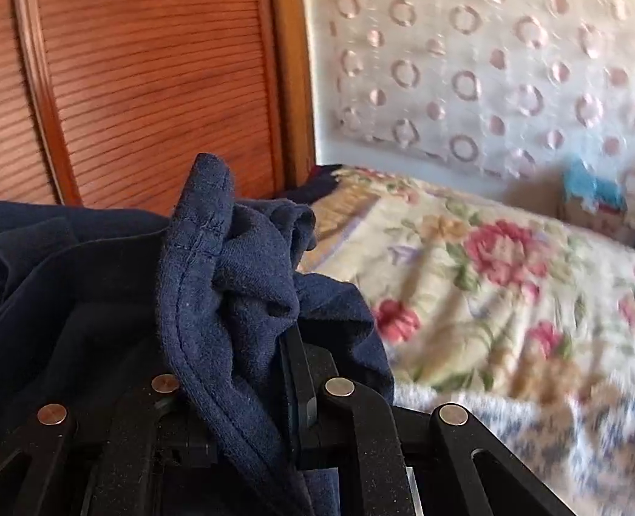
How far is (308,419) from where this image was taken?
7.5 cm

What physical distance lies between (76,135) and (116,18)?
27.7 centimetres

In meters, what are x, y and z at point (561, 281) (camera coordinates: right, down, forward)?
(0.643, 0.080, 0.827)

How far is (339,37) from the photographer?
180.1 cm

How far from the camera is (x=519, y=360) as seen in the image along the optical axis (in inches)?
25.79

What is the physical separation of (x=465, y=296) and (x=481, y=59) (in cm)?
126.2

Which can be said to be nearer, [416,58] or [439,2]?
[439,2]

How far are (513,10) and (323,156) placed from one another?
144.7cm

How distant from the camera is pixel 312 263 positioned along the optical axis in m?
0.869

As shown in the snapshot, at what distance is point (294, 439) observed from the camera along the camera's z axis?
7.1cm

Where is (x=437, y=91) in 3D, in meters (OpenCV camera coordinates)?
(0.628, -0.798, 1.676)

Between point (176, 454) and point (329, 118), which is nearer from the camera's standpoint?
point (176, 454)

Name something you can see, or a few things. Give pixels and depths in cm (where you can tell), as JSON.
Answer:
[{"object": "rose-printed cream quilt", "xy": [521, 299], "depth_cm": 79.0}, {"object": "wardrobe door", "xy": [114, 14], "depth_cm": 59.1}, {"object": "navy garment", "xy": [29, 299]}]

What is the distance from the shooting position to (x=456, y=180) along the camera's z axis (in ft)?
6.092

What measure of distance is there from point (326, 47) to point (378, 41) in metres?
0.333

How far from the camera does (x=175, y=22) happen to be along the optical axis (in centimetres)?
72.7

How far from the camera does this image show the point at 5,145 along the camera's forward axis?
0.528 m
